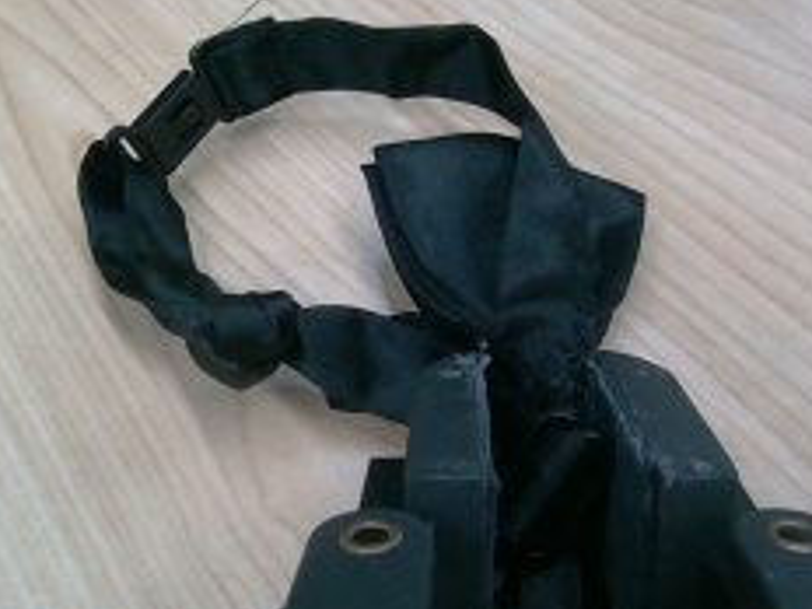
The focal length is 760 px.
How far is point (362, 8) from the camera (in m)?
0.17
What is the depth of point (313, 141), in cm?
14.4
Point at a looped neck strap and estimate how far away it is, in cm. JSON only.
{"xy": [509, 229], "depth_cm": 10.9}
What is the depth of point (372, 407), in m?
0.10
